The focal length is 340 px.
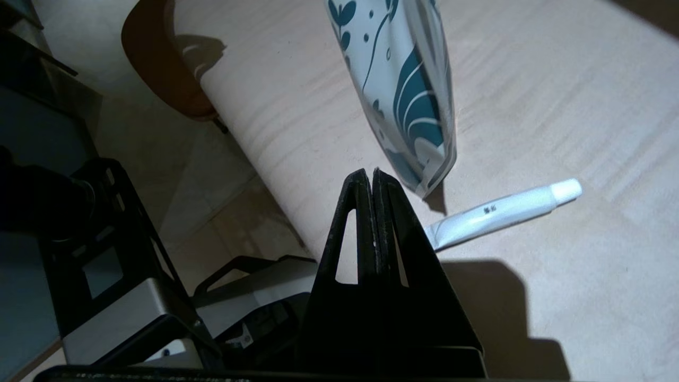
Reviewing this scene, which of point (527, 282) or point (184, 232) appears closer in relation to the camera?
point (527, 282)

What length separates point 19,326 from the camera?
933 mm

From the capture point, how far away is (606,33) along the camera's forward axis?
17.6cm

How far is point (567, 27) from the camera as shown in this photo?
0.600 ft

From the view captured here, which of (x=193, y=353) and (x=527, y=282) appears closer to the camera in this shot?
(x=527, y=282)

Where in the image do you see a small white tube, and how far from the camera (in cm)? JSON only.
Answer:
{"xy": [498, 212], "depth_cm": 15.4}

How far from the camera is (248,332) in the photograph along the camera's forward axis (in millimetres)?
748

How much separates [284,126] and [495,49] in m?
0.13

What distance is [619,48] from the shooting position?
0.17m

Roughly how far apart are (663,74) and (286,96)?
199 millimetres

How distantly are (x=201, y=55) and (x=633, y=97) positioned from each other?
0.886 feet

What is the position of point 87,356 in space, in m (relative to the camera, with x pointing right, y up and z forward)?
(-0.301, -0.201, 0.407)

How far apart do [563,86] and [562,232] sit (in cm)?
7.6

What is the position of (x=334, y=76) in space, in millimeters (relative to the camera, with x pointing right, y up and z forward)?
(-4, 70, 217)

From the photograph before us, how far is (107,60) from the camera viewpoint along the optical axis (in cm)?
148.0

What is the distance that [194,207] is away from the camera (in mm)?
1118

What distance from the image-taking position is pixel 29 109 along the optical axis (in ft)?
3.87

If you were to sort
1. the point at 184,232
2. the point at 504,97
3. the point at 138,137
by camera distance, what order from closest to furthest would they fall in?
the point at 504,97 → the point at 184,232 → the point at 138,137
